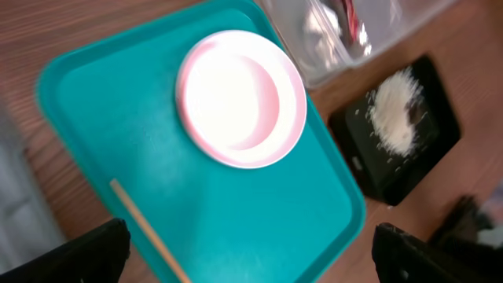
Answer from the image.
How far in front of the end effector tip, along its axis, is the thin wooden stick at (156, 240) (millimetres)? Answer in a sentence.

The forward offset of the thin wooden stick at (156, 240) from the gripper's fingertips along the tool axis is 145 millimetres.

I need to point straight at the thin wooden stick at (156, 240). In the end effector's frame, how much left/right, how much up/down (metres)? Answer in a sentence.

The sideways and vertical offset from the gripper's axis to the thin wooden stick at (156, 240) is 0.112 metres left and 0.162 metres down.

